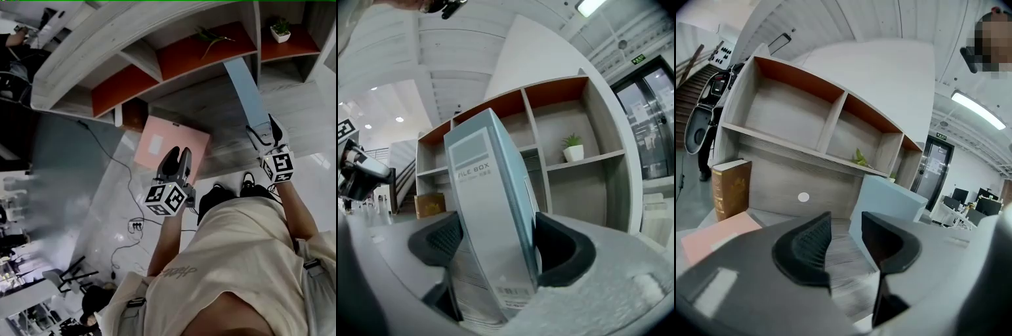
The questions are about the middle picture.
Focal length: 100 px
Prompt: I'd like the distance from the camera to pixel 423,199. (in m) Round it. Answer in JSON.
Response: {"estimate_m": 0.40}

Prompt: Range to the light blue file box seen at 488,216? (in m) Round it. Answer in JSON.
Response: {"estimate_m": 0.07}

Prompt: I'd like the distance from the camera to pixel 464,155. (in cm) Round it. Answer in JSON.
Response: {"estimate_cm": 7}

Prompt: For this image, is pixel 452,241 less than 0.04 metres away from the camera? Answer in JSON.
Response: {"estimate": false}

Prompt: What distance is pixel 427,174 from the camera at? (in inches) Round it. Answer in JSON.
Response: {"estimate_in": 16}

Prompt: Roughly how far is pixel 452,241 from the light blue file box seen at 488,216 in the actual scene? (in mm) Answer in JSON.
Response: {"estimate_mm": 39}

